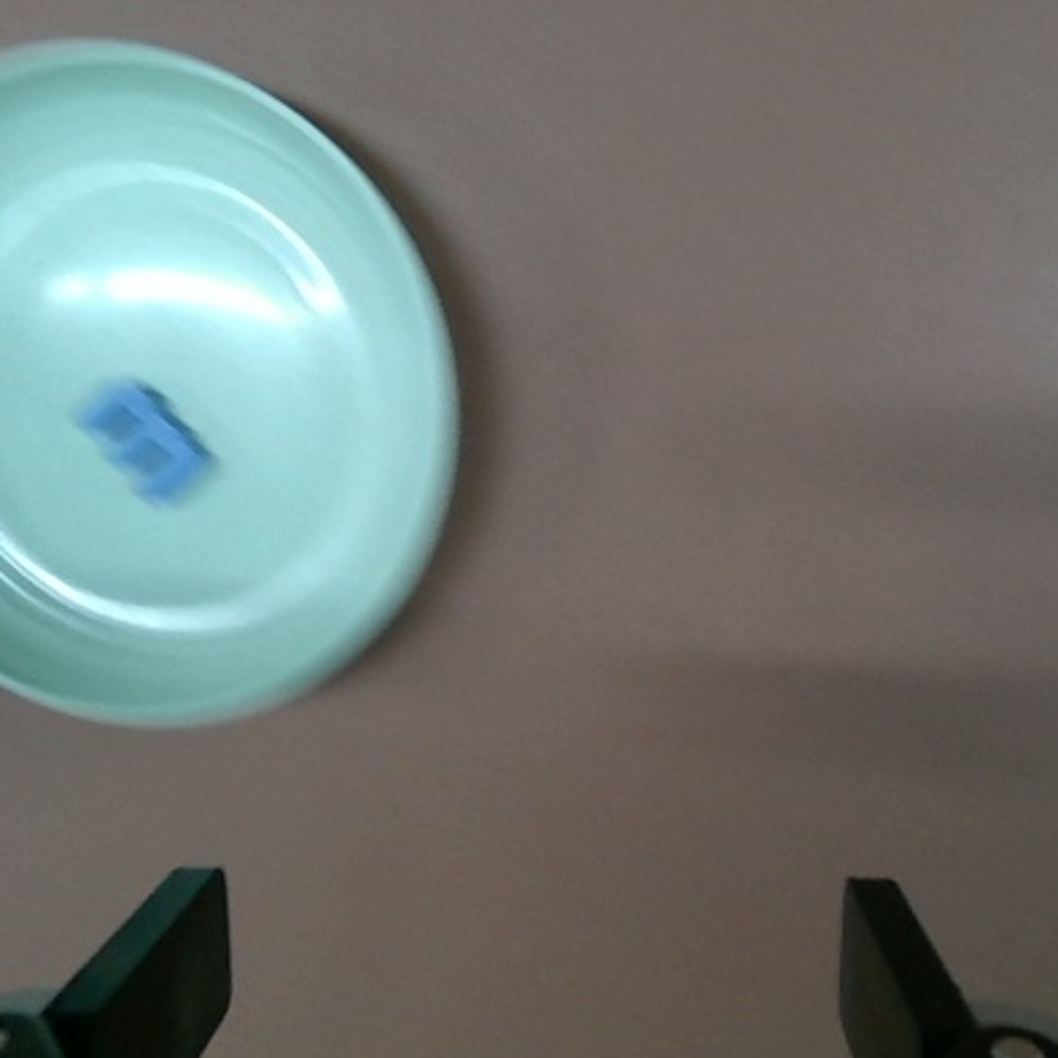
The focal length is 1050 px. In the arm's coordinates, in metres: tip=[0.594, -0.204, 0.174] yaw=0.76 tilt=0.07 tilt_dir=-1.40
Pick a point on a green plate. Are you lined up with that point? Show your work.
Green plate: at (125, 389)
Spot straight below the gripper: (595, 642)
Error right in the image ≈ -0.144 m
Error up in the image ≈ 0.085 m
Image right, in the arm's axes = (cos(yaw), sin(yaw)) = (cos(0.76), sin(0.76)) = (0.725, 0.689)
Image up, in the arm's axes = (-sin(yaw), cos(yaw)) = (-0.689, 0.725)
Move = error right × image right + error up × image up = -0.144 × (0.725, 0.689) + 0.085 × (-0.689, 0.725) = (-0.163, -0.038) m
Target = tip + move = (0.594, -0.204) + (-0.163, -0.038) = (0.431, -0.242) m
Distance to move = √((-0.163)² + (-0.038)²) = 0.167 m
Lined up (within 0.02 m)? 0.167 ≥ 0.02, so no
